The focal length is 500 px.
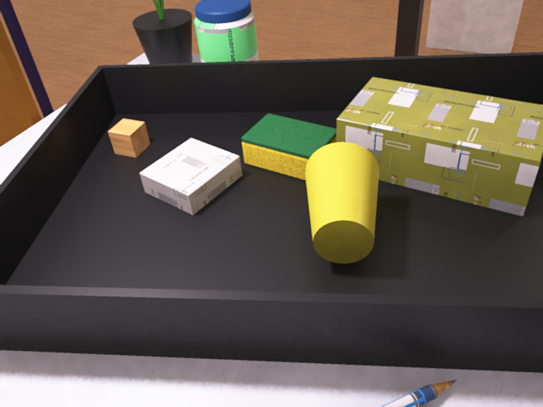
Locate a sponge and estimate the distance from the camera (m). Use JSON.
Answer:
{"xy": [284, 144], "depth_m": 0.569}

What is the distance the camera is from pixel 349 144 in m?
0.492

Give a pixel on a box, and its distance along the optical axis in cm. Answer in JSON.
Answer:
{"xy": [448, 142], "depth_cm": 49.4}

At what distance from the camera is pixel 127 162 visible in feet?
2.069

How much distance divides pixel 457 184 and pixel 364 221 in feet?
0.479

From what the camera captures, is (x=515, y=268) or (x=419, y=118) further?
(x=419, y=118)

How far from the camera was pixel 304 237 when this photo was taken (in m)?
0.503

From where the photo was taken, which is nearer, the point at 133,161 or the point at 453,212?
the point at 453,212

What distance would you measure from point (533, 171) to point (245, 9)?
41.8 centimetres

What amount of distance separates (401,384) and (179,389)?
0.168 metres

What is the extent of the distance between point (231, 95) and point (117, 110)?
0.557 ft

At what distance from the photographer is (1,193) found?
476 millimetres

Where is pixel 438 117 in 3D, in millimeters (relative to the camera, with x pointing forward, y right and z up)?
(530, 176, 90)

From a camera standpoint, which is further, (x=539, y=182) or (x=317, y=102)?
(x=317, y=102)

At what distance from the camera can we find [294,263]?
0.477m

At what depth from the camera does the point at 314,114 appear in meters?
0.688

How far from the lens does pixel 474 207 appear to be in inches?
20.43

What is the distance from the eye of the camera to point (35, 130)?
0.717 meters

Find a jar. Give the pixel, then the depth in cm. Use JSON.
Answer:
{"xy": [226, 30], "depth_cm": 67.7}

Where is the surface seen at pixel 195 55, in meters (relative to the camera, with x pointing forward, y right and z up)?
(0.879, -0.133, 0.257)
